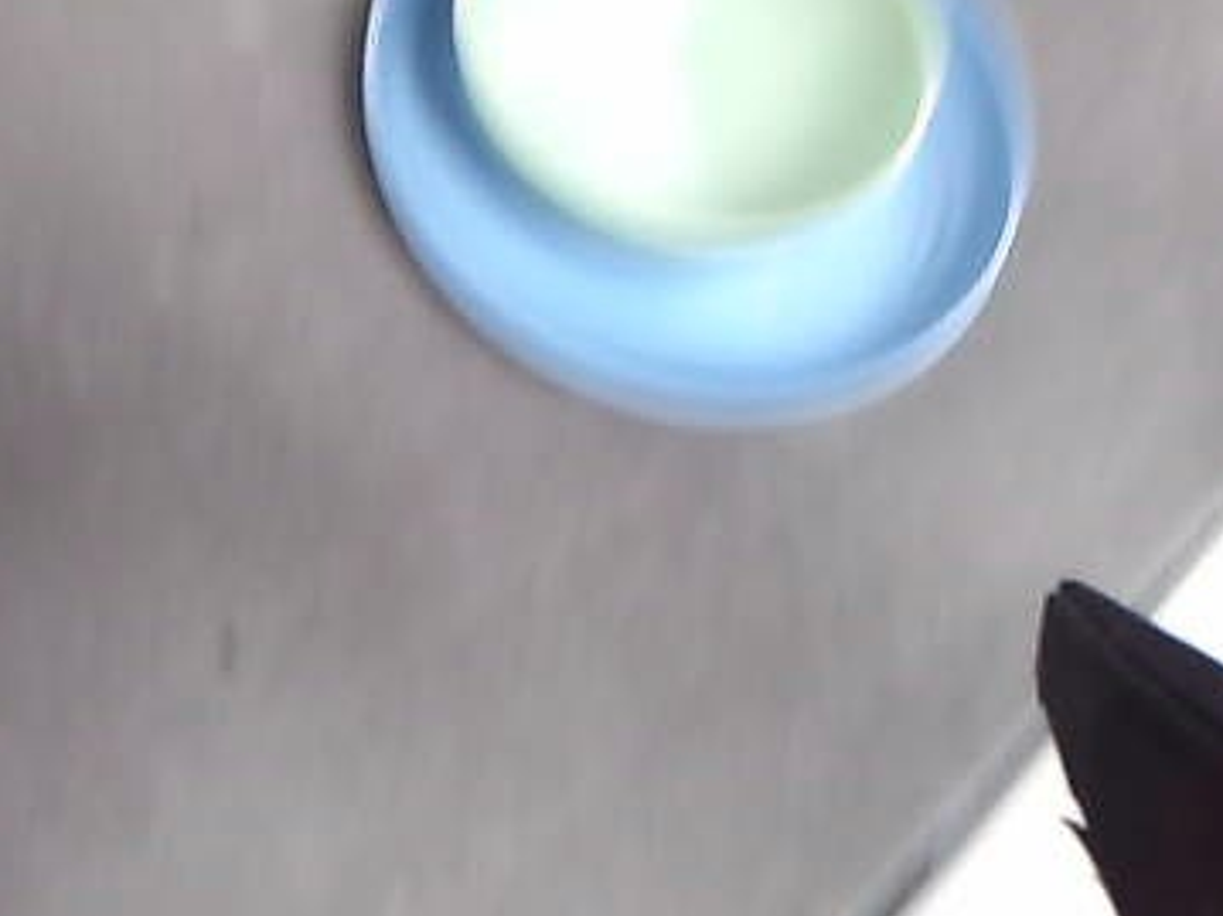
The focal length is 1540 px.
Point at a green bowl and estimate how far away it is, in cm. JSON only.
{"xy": [703, 42], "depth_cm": 51.0}
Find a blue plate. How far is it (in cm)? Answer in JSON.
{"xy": [795, 328], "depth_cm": 46.3}
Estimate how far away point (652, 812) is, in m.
0.396
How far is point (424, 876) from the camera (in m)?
0.381
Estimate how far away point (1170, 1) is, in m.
0.555
